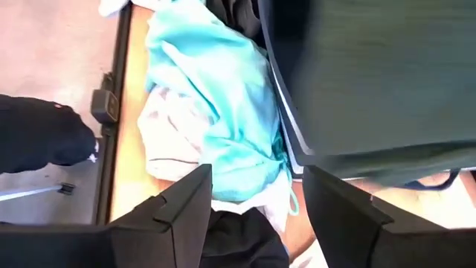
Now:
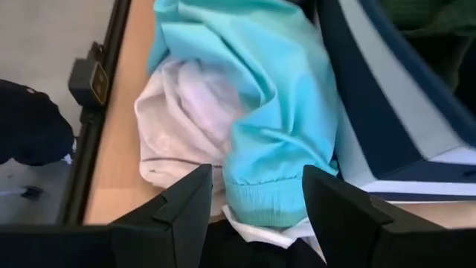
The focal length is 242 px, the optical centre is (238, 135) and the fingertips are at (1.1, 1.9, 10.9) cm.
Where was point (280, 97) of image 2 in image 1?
[226, 117]
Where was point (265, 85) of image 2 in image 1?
[215, 110]
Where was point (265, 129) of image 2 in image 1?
[220, 138]
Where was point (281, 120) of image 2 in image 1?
[230, 132]
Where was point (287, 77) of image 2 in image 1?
[231, 104]
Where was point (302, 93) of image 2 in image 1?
[243, 113]
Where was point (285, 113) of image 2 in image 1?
[232, 127]
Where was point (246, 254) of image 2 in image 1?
[214, 219]
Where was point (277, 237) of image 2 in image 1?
[236, 208]
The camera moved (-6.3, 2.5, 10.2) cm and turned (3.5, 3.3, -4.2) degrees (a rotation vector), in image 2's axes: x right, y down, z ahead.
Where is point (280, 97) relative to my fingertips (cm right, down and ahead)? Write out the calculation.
In image 1: (226, 117)
Lens distortion: small
Without the rotation = (226, 117) rotated by (-3.5, -3.3, 4.2) degrees = (213, 130)
Shift in x = 213 − 280 = -67 px
Pixels from centre = 213 − 238 = -25 px
Depth = (focal length × move right − pixels from centre × move ahead) ÷ shift = (242 × (-6.3) − (-25) × 10.2) ÷ (-67) = (-1524.6 − (-255)) ÷ (-67) = -1269.6 ÷ (-67) = 18.9 cm
Right of the camera = (x − centre x) × depth ÷ focal length = (280 − 238) × 18.9 ÷ 242 = 3.3 cm
Down from the camera = (y − centre y) × depth ÷ focal length = (97 − 135) × 18.9 ÷ 242 = -3.0 cm
From the fingertips = (right, down, depth) − fingertips = (3.3, -3.0, 18.9) − (1.1, 1.9, 10.9) = (2.2, -4.9, 8.0) cm
Between the fingers? no
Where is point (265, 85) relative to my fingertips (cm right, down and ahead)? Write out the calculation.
In image 1: (215, 110)
Lens distortion: small
Without the rotation = (215, 110) rotated by (-3.5, -3.3, 4.2) degrees = (202, 123)
Shift in x = 202 − 265 = -63 px
Pixels from centre = 202 − 238 = -36 px
Depth = (focal length × move right − pixels from centre × move ahead) ÷ shift = (242 × (-6.3) − (-36) × 10.2) ÷ (-63) = (-1524.6 − (-367.2)) ÷ (-63) = -1157.4 ÷ (-63) = 18.4 cm
Right of the camera = (x − centre x) × depth ÷ focal length = (265 − 238) × 18.4 ÷ 242 = 2.1 cm
Down from the camera = (y − centre y) × depth ÷ focal length = (85 − 135) × 18.4 ÷ 242 = -3.8 cm
From the fingertips = (right, down, depth) − fingertips = (2.1, -3.8, 18.4) − (1.1, 1.9, 10.9) = (1.0, -5.7, 7.5) cm
Between the fingers? no
